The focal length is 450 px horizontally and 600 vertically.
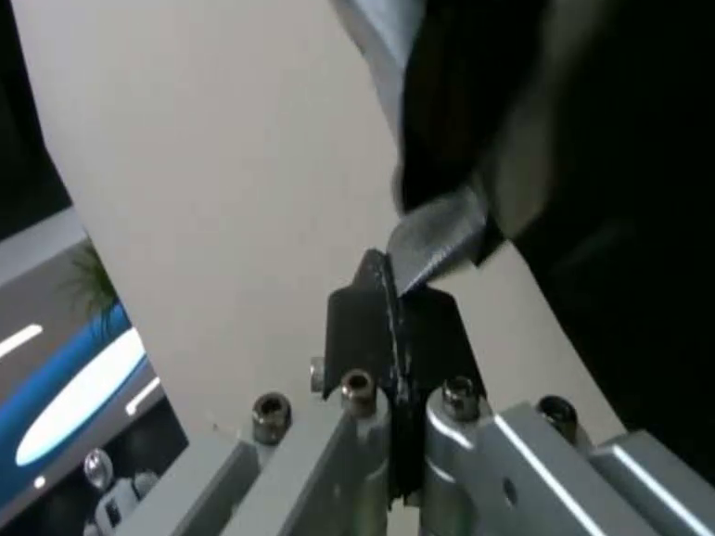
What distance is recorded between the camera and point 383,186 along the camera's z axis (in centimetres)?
41.3

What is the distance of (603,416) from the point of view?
0.321 m

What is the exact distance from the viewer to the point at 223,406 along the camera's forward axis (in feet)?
3.670

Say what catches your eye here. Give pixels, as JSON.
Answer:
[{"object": "trash bag", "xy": [440, 236]}]

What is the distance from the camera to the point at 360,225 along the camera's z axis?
454 millimetres

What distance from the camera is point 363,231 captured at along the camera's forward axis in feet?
1.485
